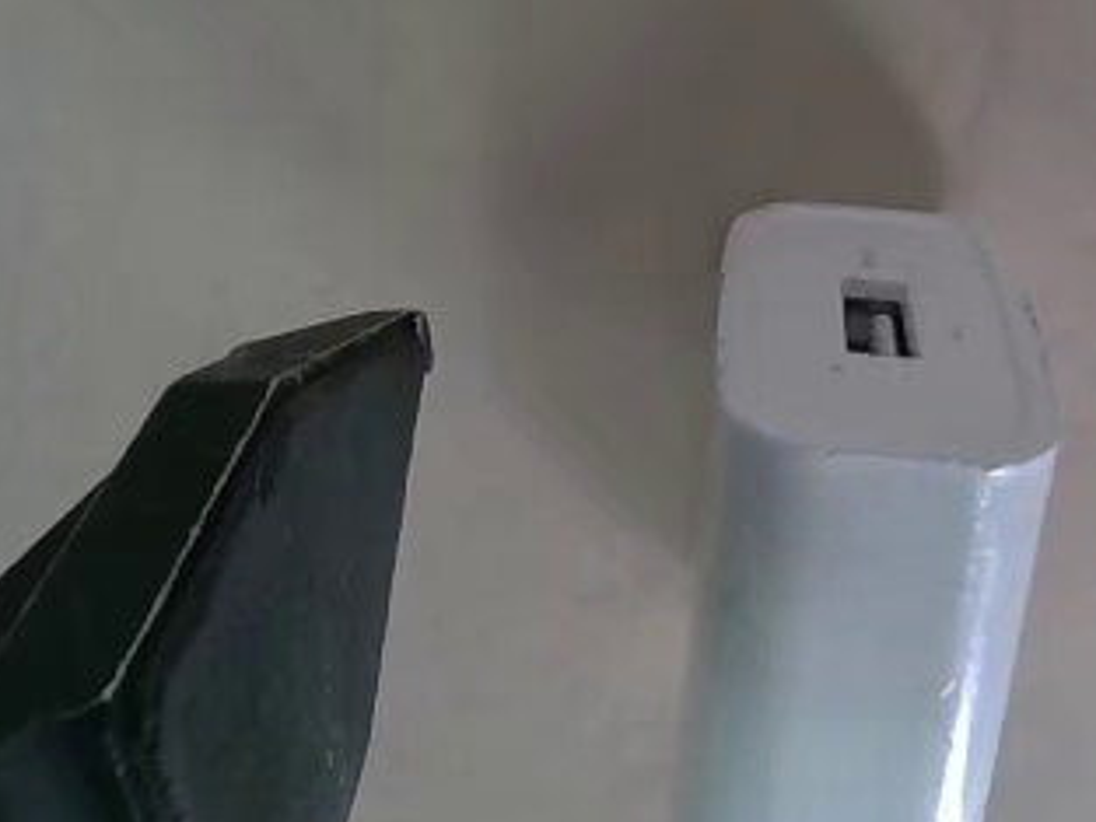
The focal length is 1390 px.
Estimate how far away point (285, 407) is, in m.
0.078
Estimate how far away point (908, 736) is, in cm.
9.4
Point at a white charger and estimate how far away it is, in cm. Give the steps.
Location: (866, 568)
Edges: (706, 574), (1027, 600)
Span in pixels = √((1027 − 706)² + (600 − 574)²) = 322 px
Actual span ≈ 2.2 cm
Distance from the camera = focal length × actual span ÷ span in pixels = 1390 × 2.2 ÷ 322 = 9.5 cm
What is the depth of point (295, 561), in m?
0.076
